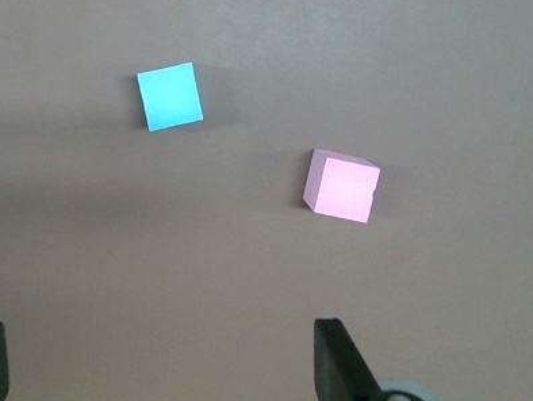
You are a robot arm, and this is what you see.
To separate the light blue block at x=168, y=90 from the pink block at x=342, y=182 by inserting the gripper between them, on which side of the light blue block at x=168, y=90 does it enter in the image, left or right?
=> Right
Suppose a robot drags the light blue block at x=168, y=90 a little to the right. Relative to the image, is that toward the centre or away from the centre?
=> Toward the centre
